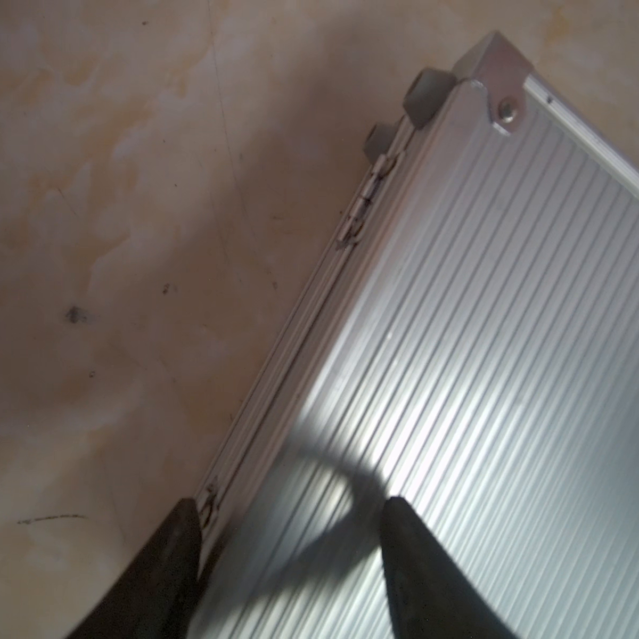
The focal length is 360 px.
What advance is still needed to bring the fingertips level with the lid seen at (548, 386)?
20 mm.
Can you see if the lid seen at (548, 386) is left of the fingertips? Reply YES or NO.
NO.
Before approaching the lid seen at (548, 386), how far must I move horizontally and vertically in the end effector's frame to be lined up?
Right: 75 mm and up: 25 mm.
